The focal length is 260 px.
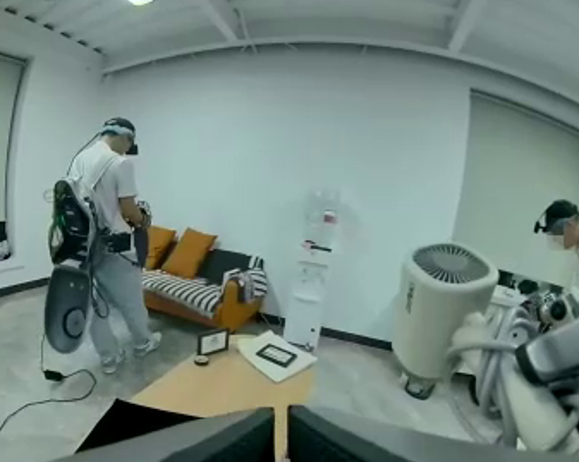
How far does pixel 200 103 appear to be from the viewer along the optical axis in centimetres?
246.3

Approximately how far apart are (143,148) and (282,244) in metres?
1.85

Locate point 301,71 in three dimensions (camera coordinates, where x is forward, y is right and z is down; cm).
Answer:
(225.6, 11.4, -145.4)

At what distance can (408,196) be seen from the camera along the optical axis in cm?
208.7

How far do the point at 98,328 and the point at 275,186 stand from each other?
5.740ft

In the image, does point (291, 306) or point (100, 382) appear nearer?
point (100, 382)

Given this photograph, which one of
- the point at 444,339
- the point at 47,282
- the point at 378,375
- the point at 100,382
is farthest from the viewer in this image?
the point at 47,282

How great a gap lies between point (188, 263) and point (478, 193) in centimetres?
264.4

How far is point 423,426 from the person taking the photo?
1149mm

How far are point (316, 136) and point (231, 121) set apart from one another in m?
0.82

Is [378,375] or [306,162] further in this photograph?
[306,162]

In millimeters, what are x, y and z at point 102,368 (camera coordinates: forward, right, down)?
(1213, -1158, 794)

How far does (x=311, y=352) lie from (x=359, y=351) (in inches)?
17.68

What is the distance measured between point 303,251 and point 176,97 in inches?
82.45

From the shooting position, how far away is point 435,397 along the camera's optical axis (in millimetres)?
1441

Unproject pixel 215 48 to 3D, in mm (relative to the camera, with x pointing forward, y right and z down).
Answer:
(2323, -688, -1811)

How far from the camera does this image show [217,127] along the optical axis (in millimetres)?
2425

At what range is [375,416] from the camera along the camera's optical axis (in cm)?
122.2

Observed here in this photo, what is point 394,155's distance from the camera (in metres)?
2.11

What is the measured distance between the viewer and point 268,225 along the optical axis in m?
2.33

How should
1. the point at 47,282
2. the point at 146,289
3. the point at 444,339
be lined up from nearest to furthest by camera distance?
the point at 444,339 → the point at 146,289 → the point at 47,282

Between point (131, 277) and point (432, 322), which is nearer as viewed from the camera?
point (432, 322)

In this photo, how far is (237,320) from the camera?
1.81 metres
